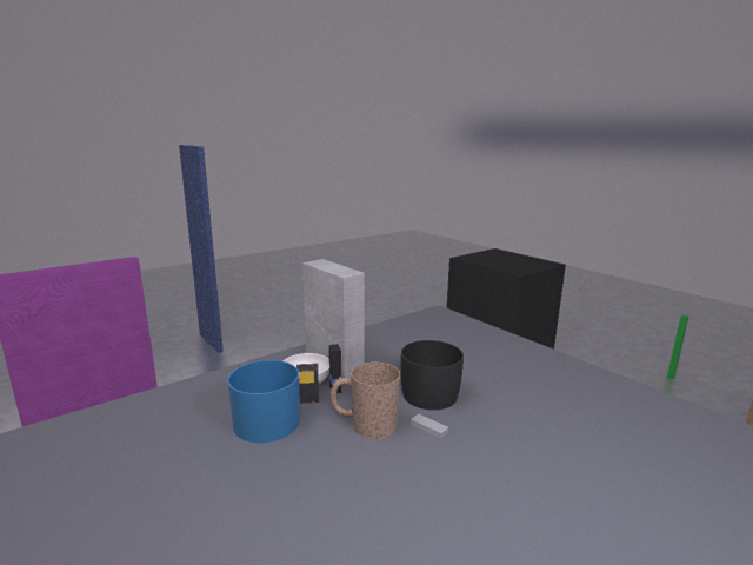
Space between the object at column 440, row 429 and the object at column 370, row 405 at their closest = 1.0 inches
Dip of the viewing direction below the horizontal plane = 17 degrees
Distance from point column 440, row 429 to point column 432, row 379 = 3.4 inches
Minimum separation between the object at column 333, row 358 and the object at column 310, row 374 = 1.0 inches
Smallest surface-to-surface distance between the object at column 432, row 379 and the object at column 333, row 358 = 4.4 inches
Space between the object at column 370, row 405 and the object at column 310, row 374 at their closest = 2.7 inches
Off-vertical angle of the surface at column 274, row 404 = 1 degree
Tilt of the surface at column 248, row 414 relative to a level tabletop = 89 degrees
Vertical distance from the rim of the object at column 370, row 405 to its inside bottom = 3.8 inches
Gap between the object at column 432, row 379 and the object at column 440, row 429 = 1.2 inches
